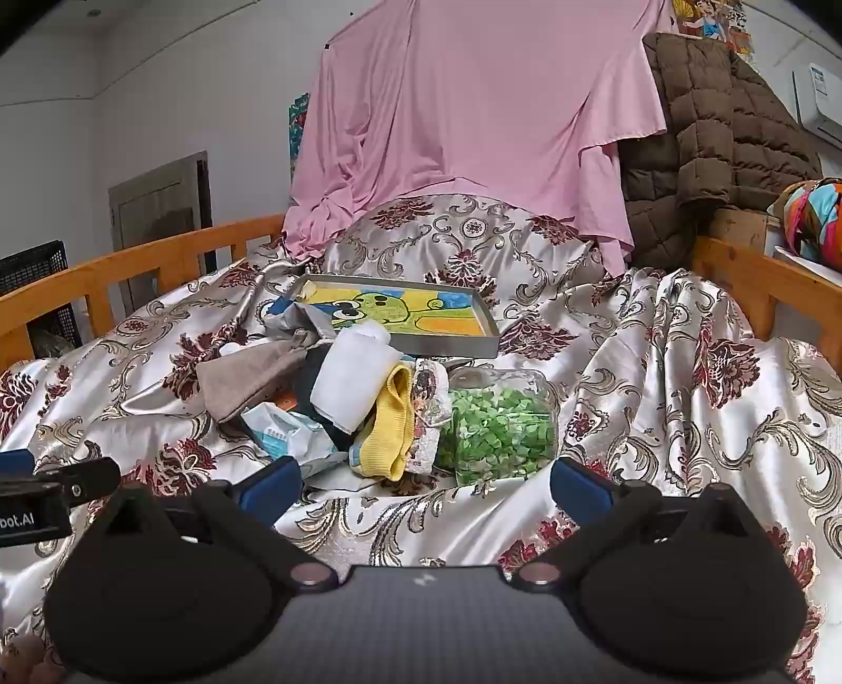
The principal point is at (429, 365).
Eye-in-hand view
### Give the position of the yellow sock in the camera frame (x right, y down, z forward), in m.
-0.034, 0.068, 0.317

